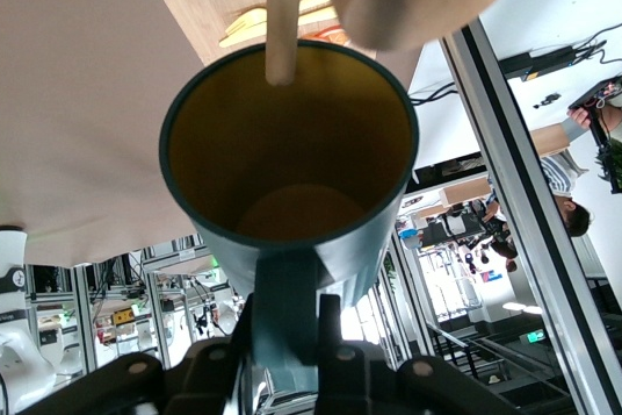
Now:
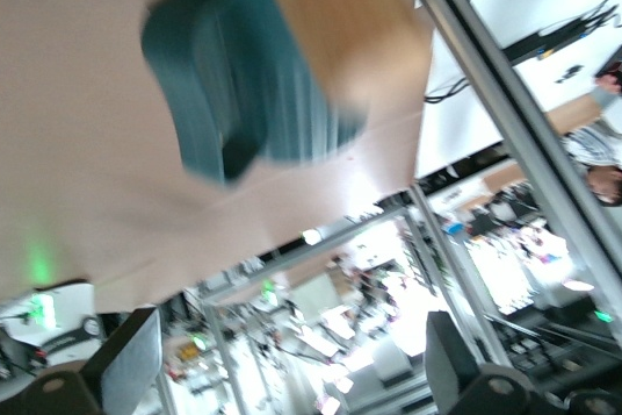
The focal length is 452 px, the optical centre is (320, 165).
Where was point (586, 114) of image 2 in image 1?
[554, 143]
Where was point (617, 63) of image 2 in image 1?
[593, 98]
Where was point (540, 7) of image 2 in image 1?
[536, 27]
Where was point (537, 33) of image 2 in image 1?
[528, 53]
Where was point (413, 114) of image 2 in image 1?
hidden
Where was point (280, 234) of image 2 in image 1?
hidden
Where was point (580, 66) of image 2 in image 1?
[558, 95]
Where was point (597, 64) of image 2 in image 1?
[573, 96]
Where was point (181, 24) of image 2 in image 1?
moved
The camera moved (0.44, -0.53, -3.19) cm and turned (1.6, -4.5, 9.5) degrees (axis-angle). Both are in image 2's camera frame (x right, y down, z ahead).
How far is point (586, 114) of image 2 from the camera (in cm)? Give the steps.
In image 1: (554, 143)
Lens distortion: small
With the camera's turn undone = (554, 143) rotated by (-1.6, 4.5, -9.5) degrees = (594, 112)
Shift in x = 594 - 586 = 8 px, too small to triangulate
Depth by eye ≈ 163.2 cm
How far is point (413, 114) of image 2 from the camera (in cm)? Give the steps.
In image 1: hidden, so can't triangulate
Depth by eye ≈ 102.9 cm
